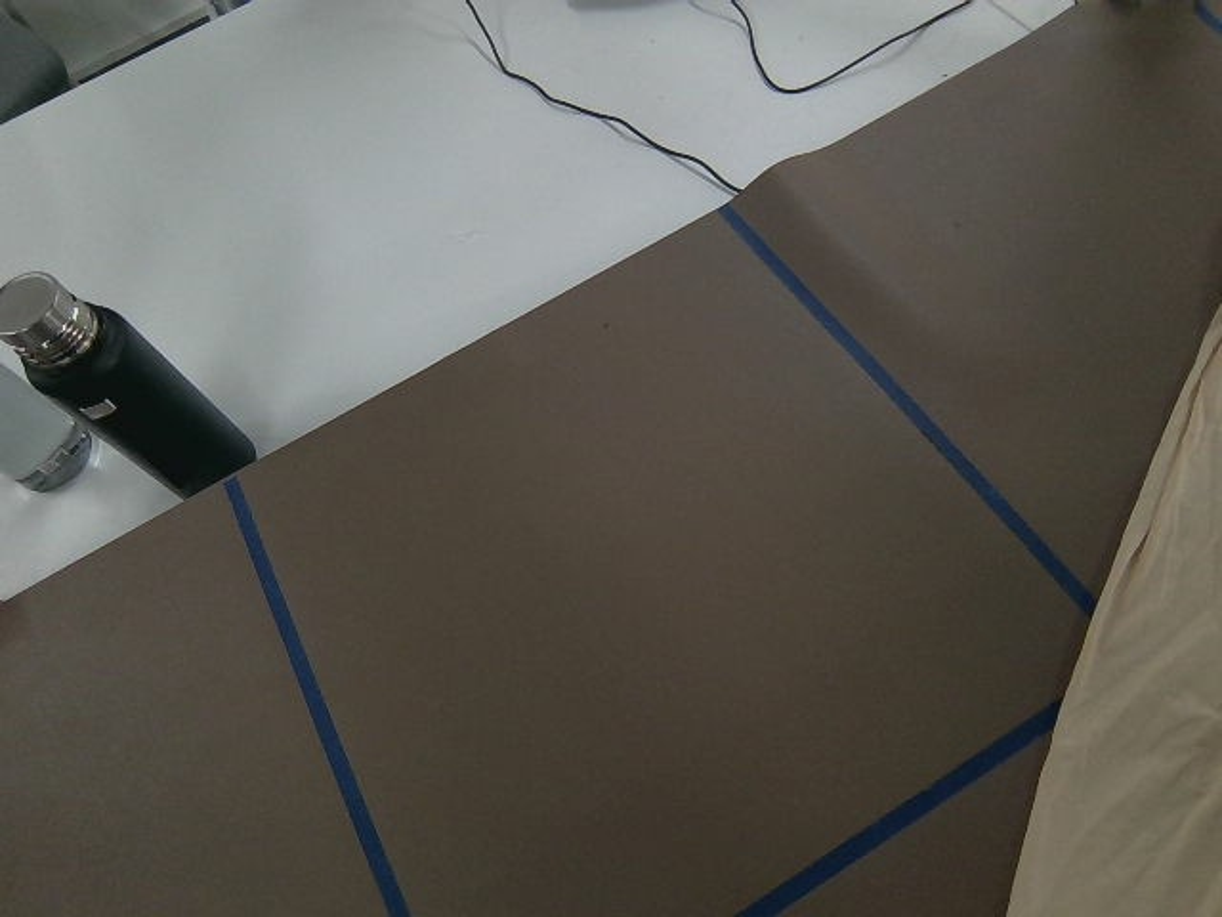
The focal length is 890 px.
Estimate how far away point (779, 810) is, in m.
0.460
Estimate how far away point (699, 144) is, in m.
0.831
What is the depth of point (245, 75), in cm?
97.3
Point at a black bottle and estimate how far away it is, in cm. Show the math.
Pixel: (86, 358)
Edge pixels: (88, 425), (149, 343)
Size in pixels = √((149 − 88)² + (425 − 343)²) = 102 px
True size ≈ 6.5 cm
Distance from the camera = focal length × true size / size in pixels = 890 × 6.5 / 102 = 56.7 cm
